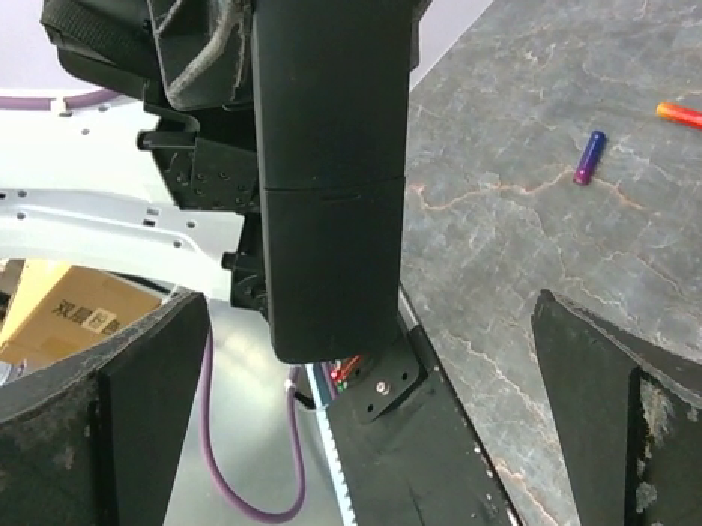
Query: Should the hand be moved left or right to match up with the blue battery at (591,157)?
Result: Right.
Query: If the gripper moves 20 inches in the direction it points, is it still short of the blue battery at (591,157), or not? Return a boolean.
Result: false
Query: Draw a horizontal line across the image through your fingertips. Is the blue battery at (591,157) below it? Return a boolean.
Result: False.
